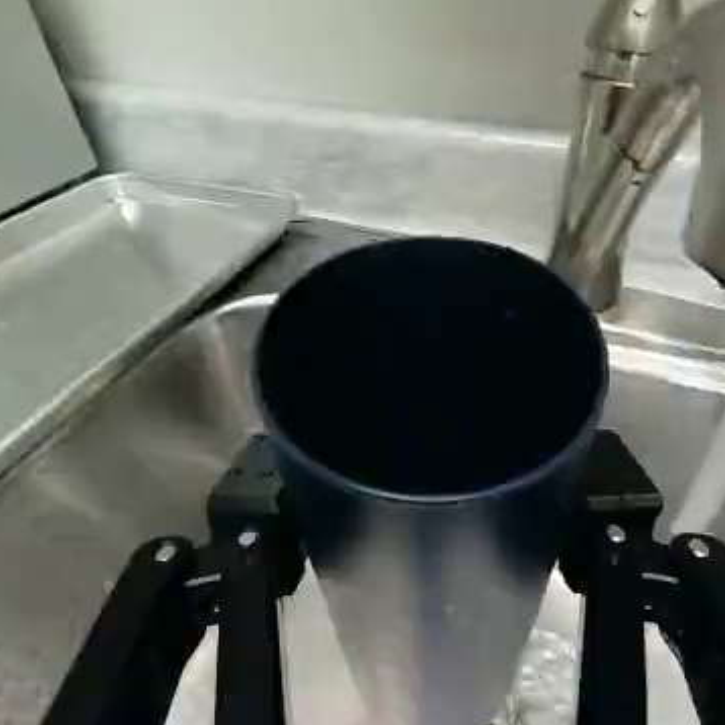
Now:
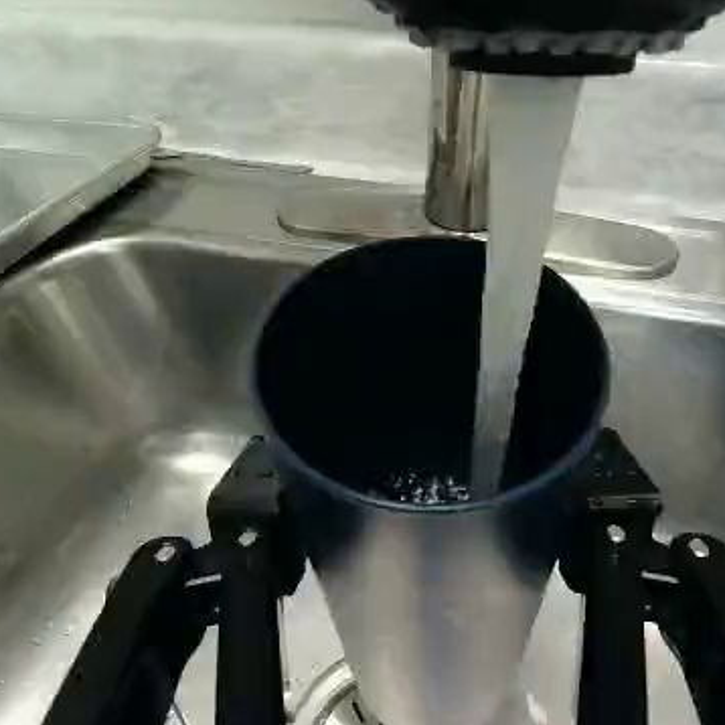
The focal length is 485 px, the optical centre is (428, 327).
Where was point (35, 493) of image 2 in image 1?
[176, 514]
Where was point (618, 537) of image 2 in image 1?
on the gripper
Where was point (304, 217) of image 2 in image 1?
hidden
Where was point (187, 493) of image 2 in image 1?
hidden
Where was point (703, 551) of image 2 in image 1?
on the gripper
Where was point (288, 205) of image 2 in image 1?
hidden
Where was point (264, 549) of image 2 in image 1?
on the gripper
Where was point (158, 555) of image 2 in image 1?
on the gripper
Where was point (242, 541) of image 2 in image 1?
on the gripper
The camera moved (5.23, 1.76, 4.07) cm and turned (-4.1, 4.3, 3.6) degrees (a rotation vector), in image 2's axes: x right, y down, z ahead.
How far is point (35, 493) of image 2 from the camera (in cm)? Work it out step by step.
Same point in image 1: (176, 514)
Lens distortion: small
Corrected for the turn = (176, 514) rotated by (4.1, -4.3, -3.6) degrees = (147, 499)
Shift in x = 147 − 35 = 112 px
Pixels from centre = 147 − 428 = -281 px
Depth = (focal length × move right − pixels from centre × move ahead) ÷ shift = (485 × 5.23 − (-281) × 4.07) ÷ 112 = (2536.55 − (-1143.67)) ÷ 112 = 3680.22 ÷ 112 = 32.9 cm
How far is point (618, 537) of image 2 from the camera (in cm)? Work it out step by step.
Same point in image 1: it moves with the camera, so can't triangulate
Estimated depth ≈ 12.1 cm
